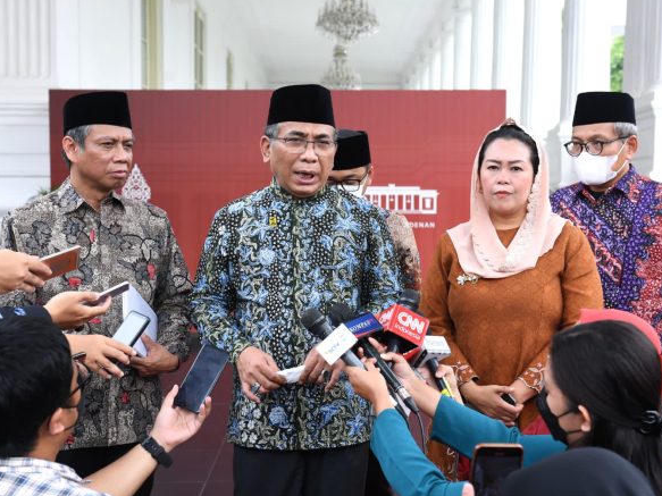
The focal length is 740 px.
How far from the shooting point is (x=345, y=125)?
6088 millimetres

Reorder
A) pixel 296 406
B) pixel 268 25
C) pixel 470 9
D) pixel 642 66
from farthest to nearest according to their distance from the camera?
pixel 268 25 > pixel 470 9 > pixel 642 66 > pixel 296 406

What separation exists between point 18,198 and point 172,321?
16.3 feet

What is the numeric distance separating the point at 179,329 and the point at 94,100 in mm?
663

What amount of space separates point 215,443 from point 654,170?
3621 mm

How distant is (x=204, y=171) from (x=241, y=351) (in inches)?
178

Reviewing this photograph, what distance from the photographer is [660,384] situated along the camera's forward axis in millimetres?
1126

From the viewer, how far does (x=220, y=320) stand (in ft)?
6.09

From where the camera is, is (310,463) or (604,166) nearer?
(310,463)

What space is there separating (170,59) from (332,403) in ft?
30.8

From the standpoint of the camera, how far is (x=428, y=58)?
20.4 m

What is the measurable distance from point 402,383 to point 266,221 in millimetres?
558

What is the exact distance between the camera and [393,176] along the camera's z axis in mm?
6019

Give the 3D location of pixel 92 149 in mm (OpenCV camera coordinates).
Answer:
(-636, -264, 2007)

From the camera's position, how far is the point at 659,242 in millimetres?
2142

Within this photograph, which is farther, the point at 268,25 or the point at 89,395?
the point at 268,25

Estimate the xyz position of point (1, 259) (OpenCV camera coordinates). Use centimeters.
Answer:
(-68, 2, 156)

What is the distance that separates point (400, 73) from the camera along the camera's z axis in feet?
80.8

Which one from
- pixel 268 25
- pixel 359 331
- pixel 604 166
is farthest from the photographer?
pixel 268 25

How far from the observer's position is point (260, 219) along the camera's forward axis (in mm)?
1877

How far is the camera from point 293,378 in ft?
5.53

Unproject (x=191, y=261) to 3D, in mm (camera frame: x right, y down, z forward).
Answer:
(-1133, 111, 6076)

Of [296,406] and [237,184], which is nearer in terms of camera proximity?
[296,406]
